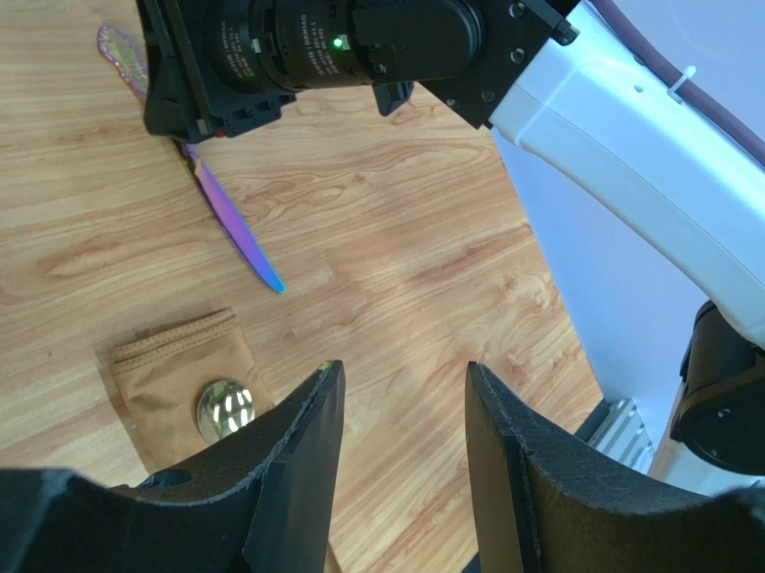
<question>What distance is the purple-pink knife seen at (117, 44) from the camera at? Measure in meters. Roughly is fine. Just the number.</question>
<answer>0.40</answer>
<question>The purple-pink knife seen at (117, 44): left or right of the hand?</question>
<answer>left</answer>
